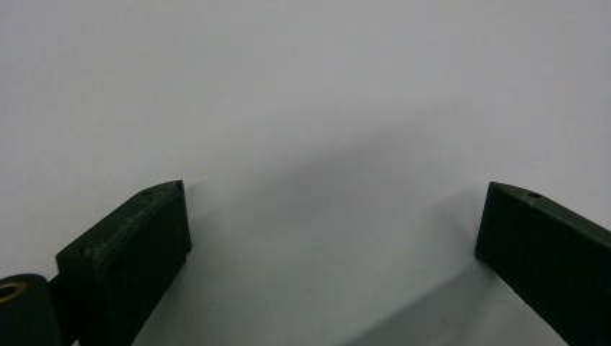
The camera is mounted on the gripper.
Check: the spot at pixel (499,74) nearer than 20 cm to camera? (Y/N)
Y.
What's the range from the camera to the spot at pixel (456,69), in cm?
Approx. 13.9 cm.
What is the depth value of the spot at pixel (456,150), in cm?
Approx. 12.0 cm.
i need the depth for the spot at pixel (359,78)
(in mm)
Approx. 137 mm.
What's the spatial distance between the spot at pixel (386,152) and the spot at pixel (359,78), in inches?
Approx. 1.5 in.
